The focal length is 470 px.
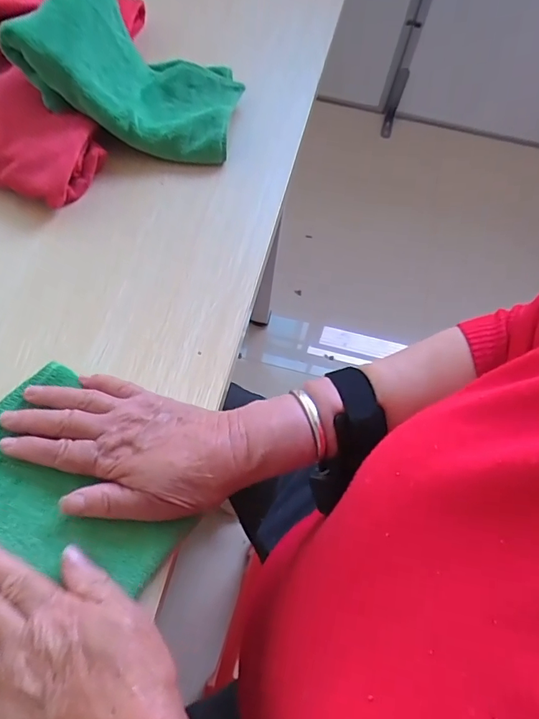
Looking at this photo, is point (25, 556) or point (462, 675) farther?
point (25, 556)

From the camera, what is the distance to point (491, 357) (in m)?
0.307

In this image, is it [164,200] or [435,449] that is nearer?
[435,449]

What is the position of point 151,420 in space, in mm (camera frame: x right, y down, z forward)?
(-80, 41, 314)

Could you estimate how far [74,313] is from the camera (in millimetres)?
403

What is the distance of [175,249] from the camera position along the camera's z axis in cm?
44.8

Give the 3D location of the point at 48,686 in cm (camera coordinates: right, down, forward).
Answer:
(-11.3, 16.7, 23.4)

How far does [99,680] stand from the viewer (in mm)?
234

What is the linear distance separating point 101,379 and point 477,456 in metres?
0.265

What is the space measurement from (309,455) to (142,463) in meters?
0.106

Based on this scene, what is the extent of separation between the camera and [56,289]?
1.362 feet

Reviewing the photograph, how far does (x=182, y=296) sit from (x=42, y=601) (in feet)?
0.834

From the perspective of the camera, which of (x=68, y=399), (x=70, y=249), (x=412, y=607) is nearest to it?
(x=412, y=607)

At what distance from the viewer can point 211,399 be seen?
14.64 inches

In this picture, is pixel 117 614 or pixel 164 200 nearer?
pixel 117 614

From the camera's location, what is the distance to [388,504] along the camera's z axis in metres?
0.198

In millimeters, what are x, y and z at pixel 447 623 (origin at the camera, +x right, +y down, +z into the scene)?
(60, 89, 157)

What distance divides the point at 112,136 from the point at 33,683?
46.6 cm

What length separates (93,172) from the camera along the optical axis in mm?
470

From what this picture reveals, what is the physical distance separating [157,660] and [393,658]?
0.478 feet

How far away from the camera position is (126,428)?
1.016 feet

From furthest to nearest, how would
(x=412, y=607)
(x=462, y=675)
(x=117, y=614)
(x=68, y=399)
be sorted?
(x=68, y=399), (x=117, y=614), (x=412, y=607), (x=462, y=675)

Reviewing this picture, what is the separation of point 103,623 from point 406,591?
0.556 ft
